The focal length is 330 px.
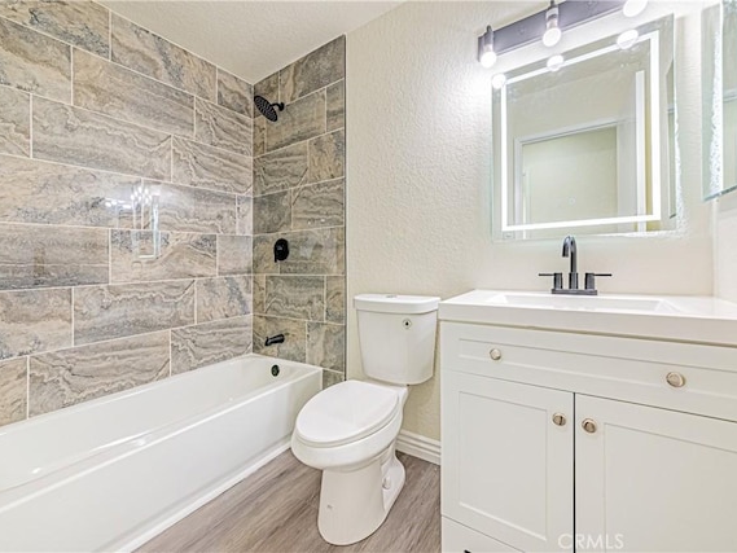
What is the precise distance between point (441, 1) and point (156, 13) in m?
1.52

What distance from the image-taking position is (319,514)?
1345 millimetres

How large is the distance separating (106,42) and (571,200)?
2.44 meters

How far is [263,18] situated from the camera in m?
1.85

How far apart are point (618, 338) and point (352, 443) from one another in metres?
0.87

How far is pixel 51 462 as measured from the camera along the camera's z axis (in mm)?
1509

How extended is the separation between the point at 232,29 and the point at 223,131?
2.03 ft

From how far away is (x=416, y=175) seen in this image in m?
1.76

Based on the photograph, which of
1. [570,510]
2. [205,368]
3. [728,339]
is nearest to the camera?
[728,339]

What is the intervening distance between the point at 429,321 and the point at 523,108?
105cm

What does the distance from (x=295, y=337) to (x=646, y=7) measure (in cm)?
234

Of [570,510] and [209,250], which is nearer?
[570,510]

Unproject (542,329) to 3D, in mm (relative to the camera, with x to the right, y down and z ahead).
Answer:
(499, 152, 957)

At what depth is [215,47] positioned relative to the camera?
2.08 meters

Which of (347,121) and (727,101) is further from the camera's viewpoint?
(347,121)

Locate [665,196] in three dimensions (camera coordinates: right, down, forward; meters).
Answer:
(1.10, -0.30, 1.23)

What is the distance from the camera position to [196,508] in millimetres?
1443

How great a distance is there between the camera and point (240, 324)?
7.99ft

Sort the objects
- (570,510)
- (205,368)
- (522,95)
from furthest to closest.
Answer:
(205,368) → (522,95) → (570,510)

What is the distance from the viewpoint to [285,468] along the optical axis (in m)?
1.73

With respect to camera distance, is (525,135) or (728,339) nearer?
(728,339)

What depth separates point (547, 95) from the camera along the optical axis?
1449 millimetres

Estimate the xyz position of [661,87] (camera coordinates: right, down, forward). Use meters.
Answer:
(1.10, -0.71, 1.25)
